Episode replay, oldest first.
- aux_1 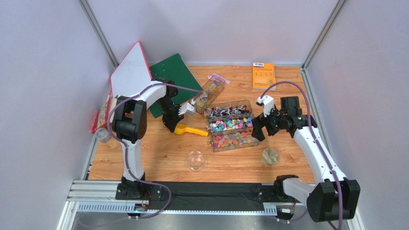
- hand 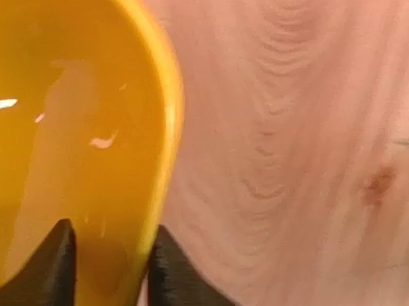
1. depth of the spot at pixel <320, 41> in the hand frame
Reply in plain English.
Somewhere near 200 mm.
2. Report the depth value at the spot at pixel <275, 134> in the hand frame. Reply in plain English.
Roughly 208 mm.
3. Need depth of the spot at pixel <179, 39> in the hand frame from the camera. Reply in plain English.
The spot at pixel <179, 39> in the hand frame sits about 175 mm away.
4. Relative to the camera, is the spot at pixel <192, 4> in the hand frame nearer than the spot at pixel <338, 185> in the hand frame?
Yep
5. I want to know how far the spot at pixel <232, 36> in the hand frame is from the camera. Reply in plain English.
183 mm or so.
